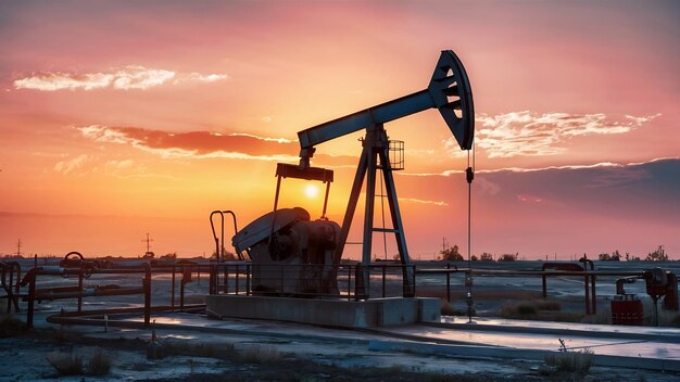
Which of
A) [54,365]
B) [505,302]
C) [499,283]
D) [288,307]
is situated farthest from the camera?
[499,283]

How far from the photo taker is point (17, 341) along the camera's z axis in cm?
1589

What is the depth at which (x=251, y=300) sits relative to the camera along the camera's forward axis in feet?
66.6

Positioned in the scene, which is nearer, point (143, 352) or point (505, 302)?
point (143, 352)

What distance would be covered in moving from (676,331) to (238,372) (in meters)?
9.67

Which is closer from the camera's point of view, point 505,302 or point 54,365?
point 54,365

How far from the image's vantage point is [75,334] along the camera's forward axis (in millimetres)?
16500

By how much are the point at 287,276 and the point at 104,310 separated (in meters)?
5.09

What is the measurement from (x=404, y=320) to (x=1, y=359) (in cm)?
896

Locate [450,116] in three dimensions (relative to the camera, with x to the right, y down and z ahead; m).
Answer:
(2.55, -1.72, 19.03)

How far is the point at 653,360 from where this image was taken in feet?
39.1

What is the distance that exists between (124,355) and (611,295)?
31766 mm

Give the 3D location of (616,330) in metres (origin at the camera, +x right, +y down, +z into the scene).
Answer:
(5.54, 2.80, 16.48)

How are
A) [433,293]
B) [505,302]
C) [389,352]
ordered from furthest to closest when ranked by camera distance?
[433,293]
[505,302]
[389,352]

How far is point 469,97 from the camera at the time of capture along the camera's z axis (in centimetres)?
1872

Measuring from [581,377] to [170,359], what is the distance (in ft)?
20.6

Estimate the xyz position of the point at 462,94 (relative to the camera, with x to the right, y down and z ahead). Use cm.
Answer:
(278, -218, 1869)

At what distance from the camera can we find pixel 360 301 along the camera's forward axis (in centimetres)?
1803

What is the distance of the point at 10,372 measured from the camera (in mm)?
11719

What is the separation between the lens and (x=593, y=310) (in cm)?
2325

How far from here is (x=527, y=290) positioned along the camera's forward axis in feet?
156

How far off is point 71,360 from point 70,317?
30.0ft

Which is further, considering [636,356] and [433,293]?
[433,293]
